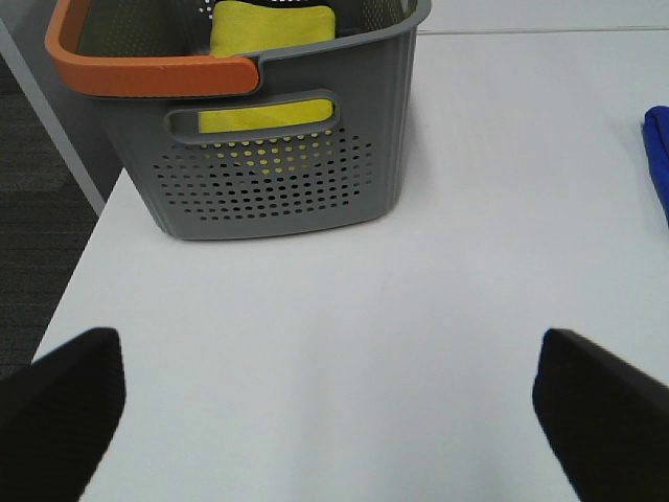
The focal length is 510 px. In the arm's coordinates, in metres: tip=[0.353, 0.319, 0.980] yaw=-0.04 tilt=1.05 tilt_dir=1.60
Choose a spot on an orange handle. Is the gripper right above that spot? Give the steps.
Orange handle: at (146, 73)
Where the gripper would land: below the picture
Error right in the picture ≈ -0.110 m
Error up in the picture ≈ 0.204 m
Picture right, in the arm's axes = (cos(yaw), sin(yaw)) = (cos(-0.04), sin(-0.04)) = (0.999, -0.040)
Picture up, in the arm's axes = (-sin(yaw), cos(yaw)) = (0.040, 0.999)
Move = error right × picture right + error up × picture up = -0.110 × (0.999, -0.040) + 0.204 × (0.040, 0.999) = (-0.102, 0.208) m
Target = tip + move = (0.353, 0.319) + (-0.102, 0.208) = (0.251, 0.527) m
Distance to move = √((-0.102)² + 0.208²) = 0.232 m
Lined up (within 0.02 m)? 0.232 ≥ 0.02, so no
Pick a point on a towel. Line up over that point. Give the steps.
Towel: at (659, 157)
Where the gripper would land: below the picture
Error right in the picture ≈ 0.253 m
Error up in the picture ≈ 0.265 m
Picture right, in the arm's axes = (cos(yaw), sin(yaw)) = (cos(-0.04), sin(-0.04)) = (0.999, -0.040)
Picture up, in the arm's axes = (-sin(yaw), cos(yaw)) = (0.040, 0.999)
Move = error right × picture right + error up × picture up = 0.253 × (0.999, -0.040) + 0.265 × (0.040, 0.999) = (0.263, 0.255) m
Target = tip + move = (0.353, 0.319) + (0.263, 0.255) = (0.616, 0.574) m
Distance to move = √(0.263² + 0.255²) = 0.366 m
Already lined up (within 0.02 m)? 0.366 ≥ 0.02, so no
